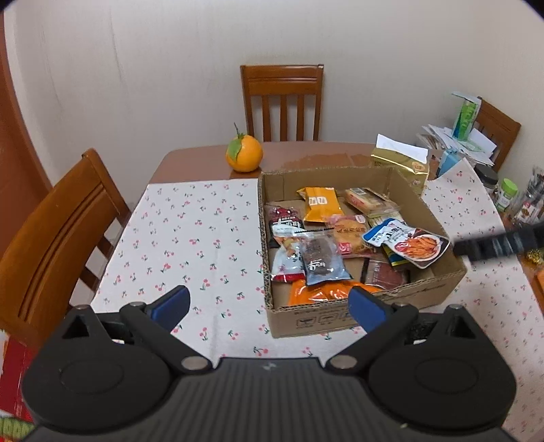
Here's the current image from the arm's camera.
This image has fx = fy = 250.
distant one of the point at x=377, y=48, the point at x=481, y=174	the point at x=377, y=48
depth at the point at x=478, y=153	889 millimetres
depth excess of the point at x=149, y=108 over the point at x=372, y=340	1042 millimetres
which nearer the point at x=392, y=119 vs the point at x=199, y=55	the point at x=199, y=55
